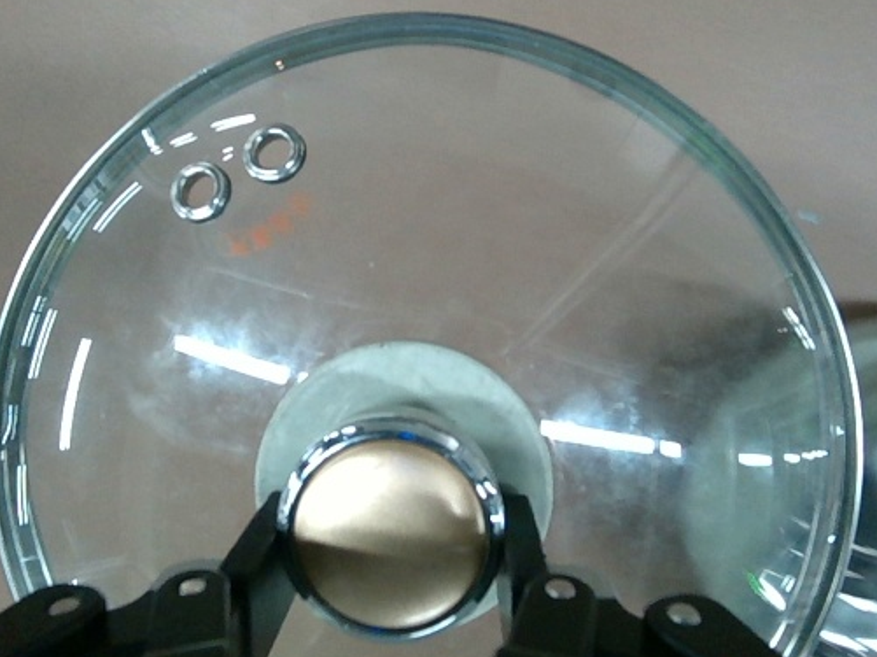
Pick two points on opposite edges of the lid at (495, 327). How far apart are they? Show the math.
Real span ≈ 26.3 cm
Endpoints: (15, 287), (847, 357)
Apparent span = √((847 − 15)² + (357 − 287)²) = 835 px
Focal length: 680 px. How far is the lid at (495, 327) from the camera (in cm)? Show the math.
Distance = focal length × real span ÷ apparent span = 680 × 26.3 ÷ 835 = 21.4 cm
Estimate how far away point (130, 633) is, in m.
0.109
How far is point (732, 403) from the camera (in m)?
0.220
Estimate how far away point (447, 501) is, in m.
0.144
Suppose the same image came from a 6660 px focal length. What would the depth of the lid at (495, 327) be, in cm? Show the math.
Distance = focal length × real span ÷ apparent span = 6660 × 26.3 ÷ 835 = 209.8 cm
